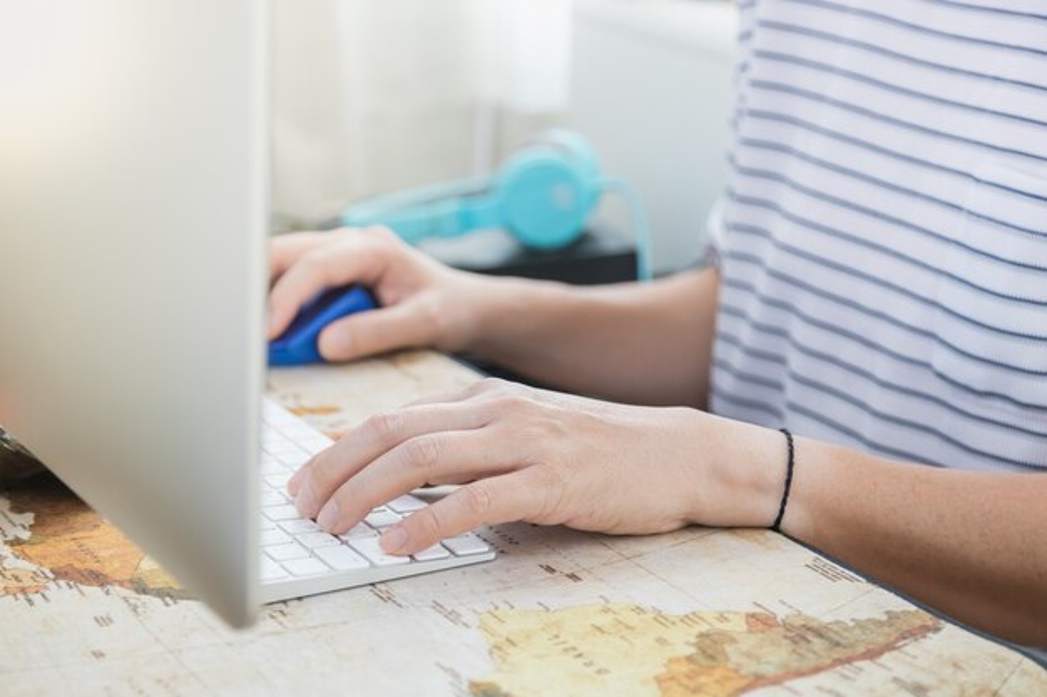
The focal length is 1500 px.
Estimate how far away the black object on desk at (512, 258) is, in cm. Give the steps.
Opposite edges: (419, 249), (636, 249)
True size parallel to the image plane ≈ 22.9 cm
Apparent size = 636 − 419 = 217 px
Distance from the camera = focal length × true size / apparent size = 1500 × 22.9 / 217 = 158.3 cm
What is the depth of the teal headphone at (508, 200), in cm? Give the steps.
Opposite edges: (344, 225), (581, 137)
True size parallel to the image plane ≈ 26.6 cm
Apparent size = √((581 − 344)² + (225 − 137)²) = 253 px
Distance from the camera = focal length × true size / apparent size = 1500 × 26.6 / 253 = 157.7 cm
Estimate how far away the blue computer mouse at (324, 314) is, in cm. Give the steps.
Opposite edges: (276, 367), (362, 285)
True size parallel to the image plane ≈ 9.3 cm
Apparent size = √((362 − 276)² + (367 − 285)²) = 119 px
Distance from the camera = focal length × true size / apparent size = 1500 × 9.3 / 119 = 117.2 cm
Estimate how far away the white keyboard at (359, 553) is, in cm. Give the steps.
Opposite edges: (260, 553), (496, 553)
True size parallel to the image plane ≈ 12.8 cm
Apparent size = 496 − 260 = 236 px
Distance from the camera = focal length × true size / apparent size = 1500 × 12.8 / 236 = 81.4 cm
